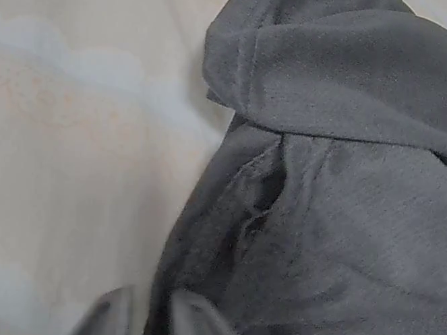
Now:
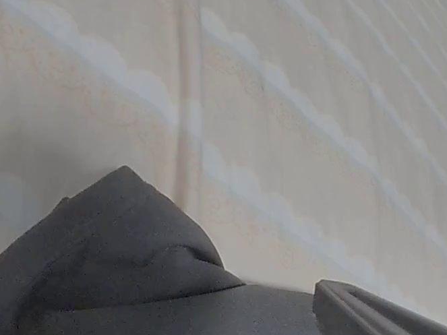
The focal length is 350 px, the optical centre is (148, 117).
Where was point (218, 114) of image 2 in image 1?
out of view
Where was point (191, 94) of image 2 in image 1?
out of view
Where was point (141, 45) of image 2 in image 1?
out of view
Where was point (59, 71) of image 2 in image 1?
out of view
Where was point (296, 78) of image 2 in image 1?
out of view
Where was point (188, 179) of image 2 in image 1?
out of view
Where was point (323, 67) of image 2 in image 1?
out of view
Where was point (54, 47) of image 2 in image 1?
out of view
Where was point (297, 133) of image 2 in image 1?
out of view
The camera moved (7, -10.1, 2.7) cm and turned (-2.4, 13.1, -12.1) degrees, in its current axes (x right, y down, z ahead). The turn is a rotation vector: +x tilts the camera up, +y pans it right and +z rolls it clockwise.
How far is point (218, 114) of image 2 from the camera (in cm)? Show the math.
Same point in image 1: out of view, so can't triangulate
Depth by eye ≈ 18.5 cm
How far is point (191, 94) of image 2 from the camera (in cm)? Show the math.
Same point in image 1: out of view, so can't triangulate
Depth by eye ≈ 17.8 cm
